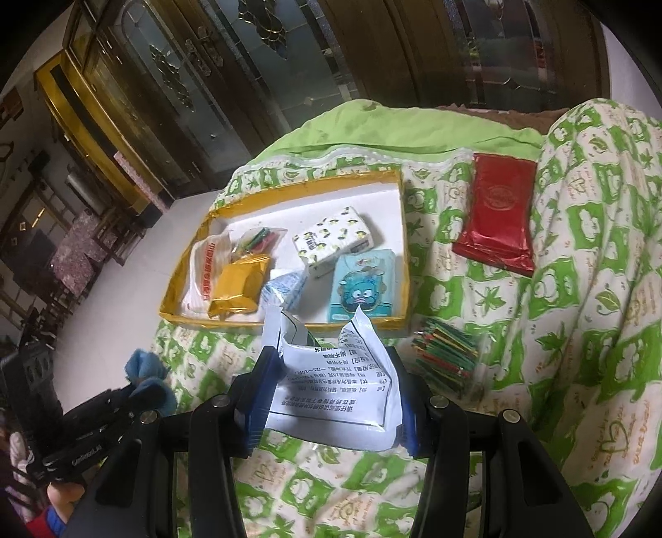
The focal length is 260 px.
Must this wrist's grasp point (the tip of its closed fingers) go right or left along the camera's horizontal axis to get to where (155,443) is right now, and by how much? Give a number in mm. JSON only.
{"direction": "left", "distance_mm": 51}

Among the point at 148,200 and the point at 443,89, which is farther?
the point at 148,200

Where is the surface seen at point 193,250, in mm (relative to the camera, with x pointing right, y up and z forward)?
(-174, 46, 296)

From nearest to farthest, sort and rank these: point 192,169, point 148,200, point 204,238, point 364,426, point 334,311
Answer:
point 364,426 < point 334,311 < point 204,238 < point 192,169 < point 148,200

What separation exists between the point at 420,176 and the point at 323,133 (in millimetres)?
198

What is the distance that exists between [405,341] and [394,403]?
0.120 metres

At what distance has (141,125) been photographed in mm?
1380

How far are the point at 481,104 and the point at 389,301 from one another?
2.995ft

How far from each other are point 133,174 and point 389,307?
2.712m

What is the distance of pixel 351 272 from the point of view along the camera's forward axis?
0.229 meters

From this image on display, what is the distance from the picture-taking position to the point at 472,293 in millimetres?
187

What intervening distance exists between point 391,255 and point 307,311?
9.6 cm

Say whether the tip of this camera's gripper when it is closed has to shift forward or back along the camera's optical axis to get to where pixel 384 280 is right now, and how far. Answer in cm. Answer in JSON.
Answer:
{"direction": "forward", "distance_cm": 8.0}

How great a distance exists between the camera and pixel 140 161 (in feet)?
5.889

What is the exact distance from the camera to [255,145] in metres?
1.277

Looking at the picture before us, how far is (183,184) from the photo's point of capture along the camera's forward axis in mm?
1976

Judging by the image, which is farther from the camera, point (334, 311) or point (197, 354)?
point (197, 354)

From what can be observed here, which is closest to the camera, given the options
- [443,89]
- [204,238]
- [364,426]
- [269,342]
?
[364,426]

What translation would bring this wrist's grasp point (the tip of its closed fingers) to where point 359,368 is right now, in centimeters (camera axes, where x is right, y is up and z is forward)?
(1.2, 0.4, -3.5)

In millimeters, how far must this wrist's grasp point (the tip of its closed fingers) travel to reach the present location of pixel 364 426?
49

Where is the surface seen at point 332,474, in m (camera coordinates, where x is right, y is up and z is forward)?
(0.004, -0.146, 0.158)

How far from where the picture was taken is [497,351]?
5.93 inches

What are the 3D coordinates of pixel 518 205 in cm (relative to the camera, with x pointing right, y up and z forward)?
(18.4, 7.7, 18.5)

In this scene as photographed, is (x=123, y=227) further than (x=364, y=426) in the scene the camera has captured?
Yes

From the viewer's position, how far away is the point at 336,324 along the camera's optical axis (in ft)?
0.601

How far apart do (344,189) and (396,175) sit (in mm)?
69

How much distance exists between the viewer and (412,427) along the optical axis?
0.066 meters
